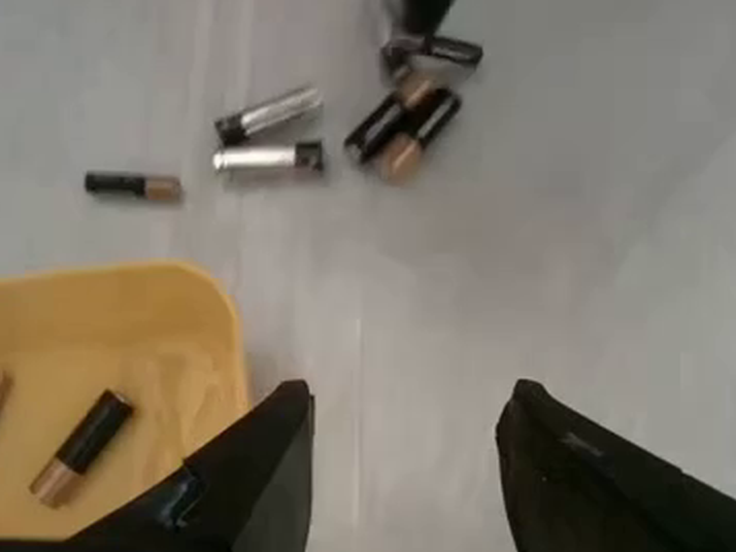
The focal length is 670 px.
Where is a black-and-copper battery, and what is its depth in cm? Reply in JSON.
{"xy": [108, 415], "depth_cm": 26.2}
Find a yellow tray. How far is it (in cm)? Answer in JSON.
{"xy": [126, 328], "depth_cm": 27.7}
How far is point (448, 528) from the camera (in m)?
0.248
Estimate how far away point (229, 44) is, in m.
0.331
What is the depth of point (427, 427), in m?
0.261
